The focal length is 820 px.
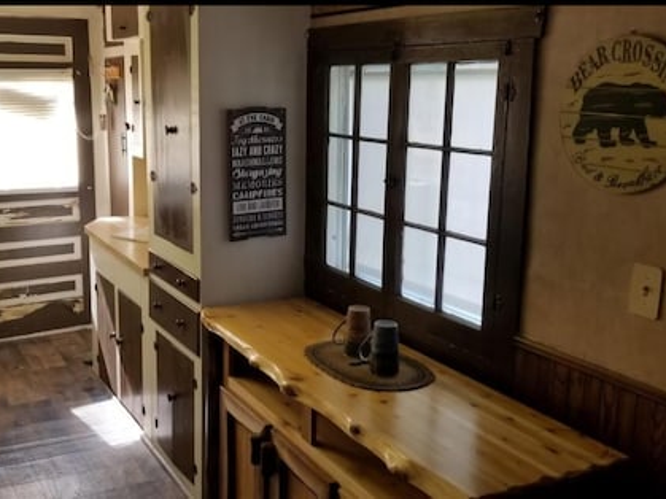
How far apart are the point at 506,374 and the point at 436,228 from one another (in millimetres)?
494

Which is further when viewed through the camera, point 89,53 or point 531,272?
point 89,53

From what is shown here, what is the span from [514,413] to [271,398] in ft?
2.78

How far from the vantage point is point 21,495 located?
10.8 ft

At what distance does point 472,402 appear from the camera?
2.18m

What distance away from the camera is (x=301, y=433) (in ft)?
7.78

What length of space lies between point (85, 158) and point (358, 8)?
3.02 m

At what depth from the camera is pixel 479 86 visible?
2286mm

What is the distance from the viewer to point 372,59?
8.74ft

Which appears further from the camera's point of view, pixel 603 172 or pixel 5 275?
pixel 5 275

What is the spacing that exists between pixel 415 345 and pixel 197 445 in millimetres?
1060

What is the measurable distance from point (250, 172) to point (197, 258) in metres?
0.37

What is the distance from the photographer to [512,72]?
2144 mm

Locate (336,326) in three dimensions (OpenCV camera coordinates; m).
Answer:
(0.01, 0.26, 2.80)

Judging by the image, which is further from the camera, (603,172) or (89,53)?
(89,53)

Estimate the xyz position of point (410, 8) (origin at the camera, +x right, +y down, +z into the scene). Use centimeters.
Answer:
(23, -73, 248)

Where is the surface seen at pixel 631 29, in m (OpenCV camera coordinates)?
(0.66, -0.49, 1.84)

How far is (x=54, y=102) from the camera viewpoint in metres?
5.06

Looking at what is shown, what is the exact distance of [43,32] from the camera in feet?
16.2

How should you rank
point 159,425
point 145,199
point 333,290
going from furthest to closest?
point 145,199, point 159,425, point 333,290

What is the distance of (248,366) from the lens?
2.87 metres

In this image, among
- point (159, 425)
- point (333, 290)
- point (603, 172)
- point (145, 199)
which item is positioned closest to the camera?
point (603, 172)

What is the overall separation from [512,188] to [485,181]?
0.41ft
